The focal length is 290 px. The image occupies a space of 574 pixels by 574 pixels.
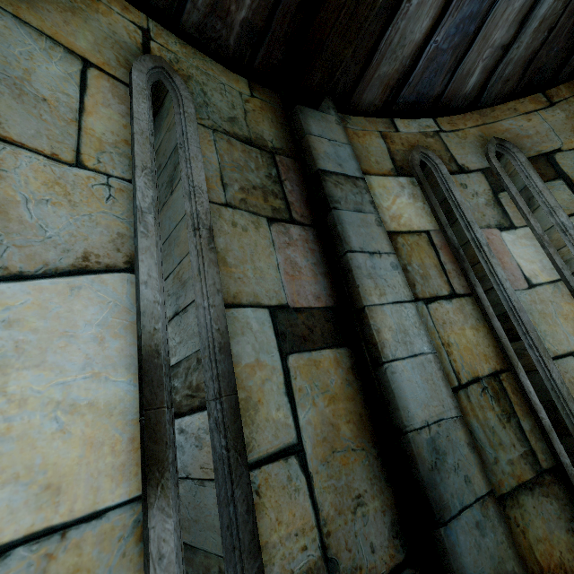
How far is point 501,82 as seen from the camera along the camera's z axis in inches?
119

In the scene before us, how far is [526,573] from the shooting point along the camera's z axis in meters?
1.45

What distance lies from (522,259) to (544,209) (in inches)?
26.9

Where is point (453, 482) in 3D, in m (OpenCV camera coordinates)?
(0.87, 1.02, 1.50)

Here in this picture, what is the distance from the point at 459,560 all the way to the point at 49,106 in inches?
106

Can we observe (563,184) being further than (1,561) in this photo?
Yes

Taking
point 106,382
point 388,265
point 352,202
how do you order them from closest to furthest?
1. point 106,382
2. point 388,265
3. point 352,202

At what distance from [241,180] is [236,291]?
2.65ft

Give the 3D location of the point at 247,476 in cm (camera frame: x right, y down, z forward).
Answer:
(-14, 70, 107)

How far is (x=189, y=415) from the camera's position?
1.21 meters

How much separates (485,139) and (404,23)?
5.18 feet

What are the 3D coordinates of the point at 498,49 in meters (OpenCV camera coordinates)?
(1.98, -2.22, 2.69)

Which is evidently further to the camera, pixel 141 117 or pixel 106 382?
pixel 141 117

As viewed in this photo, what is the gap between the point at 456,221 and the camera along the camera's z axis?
274 cm

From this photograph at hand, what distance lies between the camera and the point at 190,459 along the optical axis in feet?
3.85

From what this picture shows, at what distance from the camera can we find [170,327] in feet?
4.75

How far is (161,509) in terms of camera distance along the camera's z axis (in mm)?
853

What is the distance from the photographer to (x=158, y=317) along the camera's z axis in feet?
3.57

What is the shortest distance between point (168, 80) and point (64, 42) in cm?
55

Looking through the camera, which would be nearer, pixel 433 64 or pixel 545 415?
pixel 545 415

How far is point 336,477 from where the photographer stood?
1335mm

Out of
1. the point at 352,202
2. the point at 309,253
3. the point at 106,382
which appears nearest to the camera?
the point at 106,382

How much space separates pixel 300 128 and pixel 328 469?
239 centimetres
